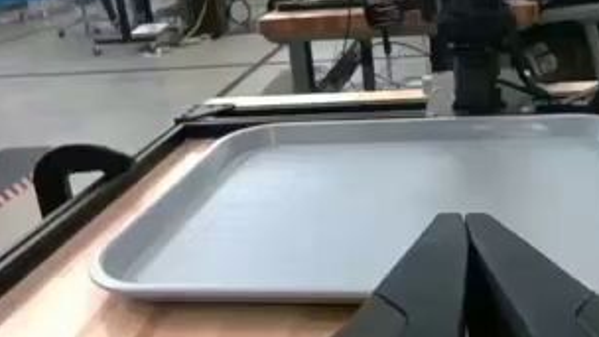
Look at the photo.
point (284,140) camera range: 0.76 meters
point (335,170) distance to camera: 0.67 meters
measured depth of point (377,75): 2.79 meters
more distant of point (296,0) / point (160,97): point (160,97)
